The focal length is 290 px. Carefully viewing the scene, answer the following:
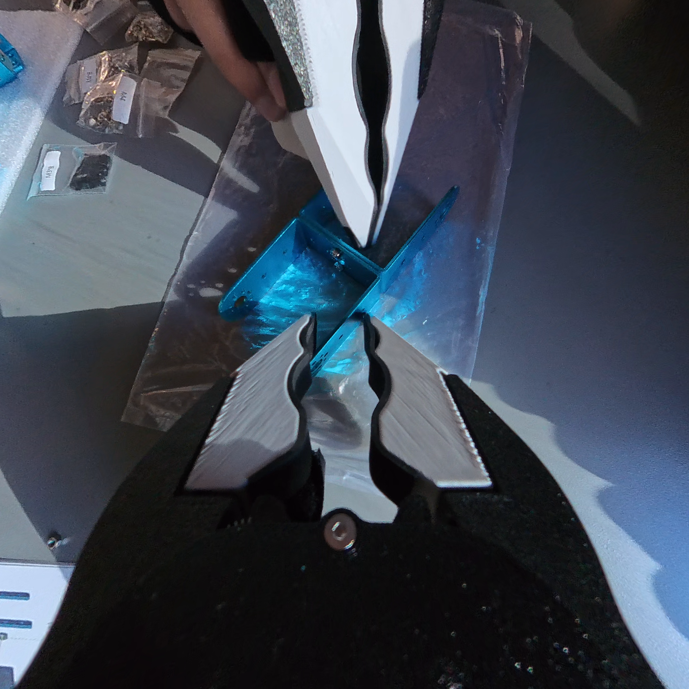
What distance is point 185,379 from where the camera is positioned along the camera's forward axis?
6.31 inches

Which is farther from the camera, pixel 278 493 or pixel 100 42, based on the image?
pixel 100 42

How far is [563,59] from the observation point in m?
0.180

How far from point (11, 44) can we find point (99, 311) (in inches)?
9.98

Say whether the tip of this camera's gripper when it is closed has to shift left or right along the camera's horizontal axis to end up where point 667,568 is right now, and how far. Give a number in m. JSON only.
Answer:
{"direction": "right", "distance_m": 0.135}

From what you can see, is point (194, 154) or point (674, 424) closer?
point (674, 424)

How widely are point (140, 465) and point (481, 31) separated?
29.8cm

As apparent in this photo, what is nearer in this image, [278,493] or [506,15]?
[278,493]

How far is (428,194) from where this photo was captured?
0.556 ft

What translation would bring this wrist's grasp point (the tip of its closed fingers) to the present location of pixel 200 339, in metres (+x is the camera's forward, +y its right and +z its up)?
(0.012, -0.082, -0.012)

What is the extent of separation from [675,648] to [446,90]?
0.299 m

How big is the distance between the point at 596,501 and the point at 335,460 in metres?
0.118

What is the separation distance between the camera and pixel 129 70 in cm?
21.3

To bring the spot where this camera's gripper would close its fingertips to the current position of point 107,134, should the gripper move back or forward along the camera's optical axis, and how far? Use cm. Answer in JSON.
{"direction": "forward", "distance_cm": 5.1}

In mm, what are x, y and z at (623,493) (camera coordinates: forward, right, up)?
(128, 124, -66)

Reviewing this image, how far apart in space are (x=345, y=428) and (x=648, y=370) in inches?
5.81

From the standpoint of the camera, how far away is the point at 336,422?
0.481 ft

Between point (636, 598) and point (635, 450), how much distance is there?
0.195 ft

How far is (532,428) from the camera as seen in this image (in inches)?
5.41

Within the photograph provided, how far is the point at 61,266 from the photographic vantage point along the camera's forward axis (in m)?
0.184

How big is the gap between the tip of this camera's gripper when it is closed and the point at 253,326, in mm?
52

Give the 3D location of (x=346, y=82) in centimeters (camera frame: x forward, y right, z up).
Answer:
(10.3, 0.1, 9.4)

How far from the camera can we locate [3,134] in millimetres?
211

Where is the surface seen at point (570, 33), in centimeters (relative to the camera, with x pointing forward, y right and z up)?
(18.4, 14.4, 19.7)

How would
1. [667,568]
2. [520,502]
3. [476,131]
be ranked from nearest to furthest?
[520,502] → [667,568] → [476,131]

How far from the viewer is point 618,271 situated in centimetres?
14.9

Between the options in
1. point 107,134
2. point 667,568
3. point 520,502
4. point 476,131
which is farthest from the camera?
point 107,134
